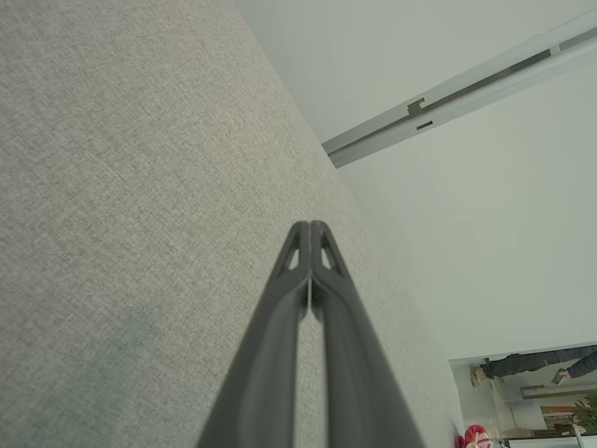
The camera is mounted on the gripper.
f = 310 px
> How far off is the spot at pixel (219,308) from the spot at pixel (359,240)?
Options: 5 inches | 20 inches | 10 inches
10 inches
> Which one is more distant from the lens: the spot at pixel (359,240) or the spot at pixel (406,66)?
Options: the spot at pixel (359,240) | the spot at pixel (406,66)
the spot at pixel (406,66)
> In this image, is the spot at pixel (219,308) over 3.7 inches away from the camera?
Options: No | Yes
Yes
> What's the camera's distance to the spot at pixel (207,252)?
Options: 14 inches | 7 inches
7 inches
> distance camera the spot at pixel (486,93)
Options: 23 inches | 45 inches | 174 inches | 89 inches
23 inches
